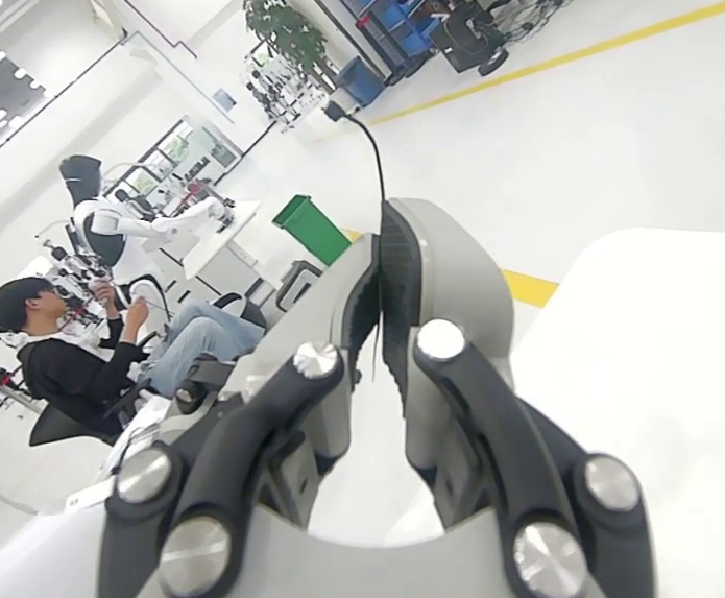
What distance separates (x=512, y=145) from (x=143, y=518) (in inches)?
96.73

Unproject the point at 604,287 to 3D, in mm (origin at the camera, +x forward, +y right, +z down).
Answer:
(472, 250, -16)

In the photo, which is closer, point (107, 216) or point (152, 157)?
point (107, 216)

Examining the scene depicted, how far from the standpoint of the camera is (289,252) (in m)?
3.405

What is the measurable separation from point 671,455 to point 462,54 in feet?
12.216

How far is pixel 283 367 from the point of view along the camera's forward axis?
90 mm

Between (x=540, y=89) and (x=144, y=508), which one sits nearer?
(x=144, y=508)

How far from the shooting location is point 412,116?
3.761 m

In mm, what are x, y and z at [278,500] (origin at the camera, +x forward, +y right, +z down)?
(81, -13, 31)

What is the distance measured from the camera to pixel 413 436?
0.323 feet

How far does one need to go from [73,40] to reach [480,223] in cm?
635.4

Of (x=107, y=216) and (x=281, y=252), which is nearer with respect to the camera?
(x=107, y=216)

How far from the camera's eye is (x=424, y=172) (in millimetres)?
2817

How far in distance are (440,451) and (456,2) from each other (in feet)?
13.607

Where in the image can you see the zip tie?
[381, 166]

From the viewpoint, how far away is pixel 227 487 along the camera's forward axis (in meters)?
0.070

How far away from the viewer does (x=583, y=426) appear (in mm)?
402

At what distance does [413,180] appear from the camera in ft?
9.341
